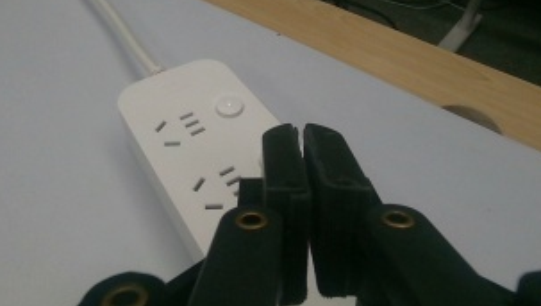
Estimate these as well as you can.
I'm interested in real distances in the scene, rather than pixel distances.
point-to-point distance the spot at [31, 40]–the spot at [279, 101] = 20 cm
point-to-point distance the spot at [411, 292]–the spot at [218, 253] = 3 cm
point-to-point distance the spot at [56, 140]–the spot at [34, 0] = 17 cm
